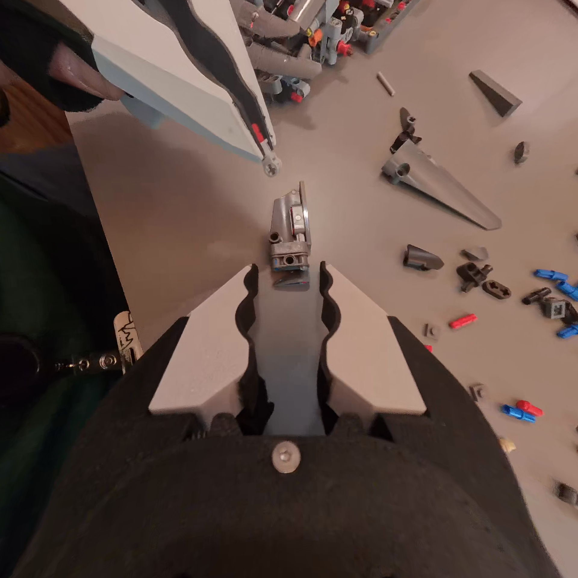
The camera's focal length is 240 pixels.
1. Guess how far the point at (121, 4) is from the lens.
7.8 centimetres
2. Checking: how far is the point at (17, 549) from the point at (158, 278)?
14.4 centimetres
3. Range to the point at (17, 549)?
11.4 centimetres
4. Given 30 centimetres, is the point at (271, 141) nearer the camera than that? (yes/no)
Yes
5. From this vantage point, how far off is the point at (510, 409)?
12.9 centimetres
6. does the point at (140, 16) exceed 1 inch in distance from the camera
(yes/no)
Yes
